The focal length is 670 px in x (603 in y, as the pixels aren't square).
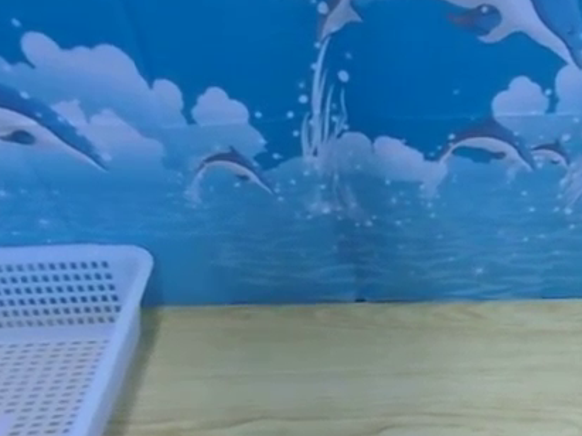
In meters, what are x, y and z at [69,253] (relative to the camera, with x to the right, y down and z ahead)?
(-0.215, 0.043, 0.718)

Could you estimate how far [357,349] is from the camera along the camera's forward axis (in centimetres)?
67.2

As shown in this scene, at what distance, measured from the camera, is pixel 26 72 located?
58.6 cm

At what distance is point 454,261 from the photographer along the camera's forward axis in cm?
66.9

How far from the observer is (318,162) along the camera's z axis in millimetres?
613

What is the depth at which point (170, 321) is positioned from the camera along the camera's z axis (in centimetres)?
75.6

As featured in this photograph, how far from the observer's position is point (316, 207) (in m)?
0.646

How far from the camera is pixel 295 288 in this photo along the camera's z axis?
73.7 centimetres

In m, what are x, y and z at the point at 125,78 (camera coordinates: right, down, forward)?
(-0.123, -0.116, 0.567)

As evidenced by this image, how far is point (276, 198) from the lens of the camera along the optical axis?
0.634 metres

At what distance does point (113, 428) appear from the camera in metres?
0.631
